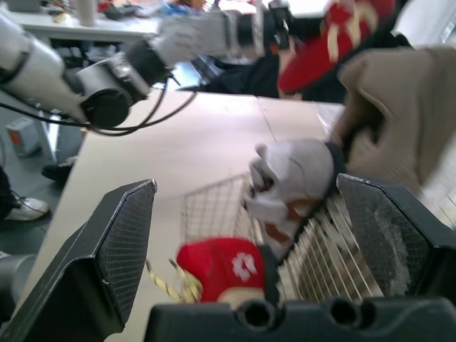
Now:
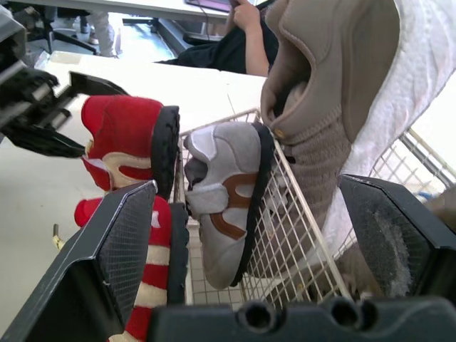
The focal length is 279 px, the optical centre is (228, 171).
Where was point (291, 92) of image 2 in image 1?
[358, 137]
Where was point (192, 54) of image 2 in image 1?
[225, 80]
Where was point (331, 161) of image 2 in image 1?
hidden
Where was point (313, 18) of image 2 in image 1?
[390, 82]
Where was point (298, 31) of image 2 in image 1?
[375, 92]
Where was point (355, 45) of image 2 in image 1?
[430, 104]
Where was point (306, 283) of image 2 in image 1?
hidden
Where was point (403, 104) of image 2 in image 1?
out of view
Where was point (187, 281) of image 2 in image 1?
hidden
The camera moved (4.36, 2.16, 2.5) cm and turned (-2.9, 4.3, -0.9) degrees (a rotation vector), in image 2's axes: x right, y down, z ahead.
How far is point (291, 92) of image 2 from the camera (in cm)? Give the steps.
Same point in image 1: (358, 137)
Lens distortion: small
Corrected for the turn = (358, 137) rotated by (2.9, -4.3, 0.9) degrees = (335, 126)
Shift in x = 335 - 291 = 44 px
Pixels from centre = 335 - 228 = 107 px
Depth = (focal length * move right - pixels from centre * move ahead) / shift = (279 * 4.36 - 107 * 2.5) / 44 = (1216.44 - 267.5) / 44 = 948.94 / 44 = 21.6 cm
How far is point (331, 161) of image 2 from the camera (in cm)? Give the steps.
Same point in image 1: hidden, so can't triangulate
Estimated depth ~ 19.2 cm
